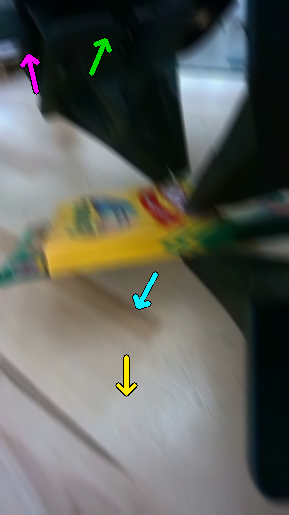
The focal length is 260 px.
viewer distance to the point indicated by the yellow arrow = 3 in
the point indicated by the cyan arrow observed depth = 4 in
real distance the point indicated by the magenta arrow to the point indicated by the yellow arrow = 5 in
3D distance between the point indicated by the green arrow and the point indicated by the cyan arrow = 4 in
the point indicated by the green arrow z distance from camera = 4 in
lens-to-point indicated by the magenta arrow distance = 4 in
